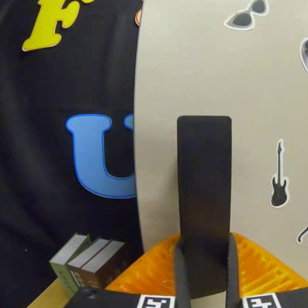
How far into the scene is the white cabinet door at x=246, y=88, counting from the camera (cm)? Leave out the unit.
17.2
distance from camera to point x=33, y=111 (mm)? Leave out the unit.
733
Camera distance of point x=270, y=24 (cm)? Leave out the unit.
16.4
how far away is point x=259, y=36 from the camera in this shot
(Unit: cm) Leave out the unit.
16.5
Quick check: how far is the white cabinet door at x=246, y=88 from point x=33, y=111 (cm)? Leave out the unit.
76.9
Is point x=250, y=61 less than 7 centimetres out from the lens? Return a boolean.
False
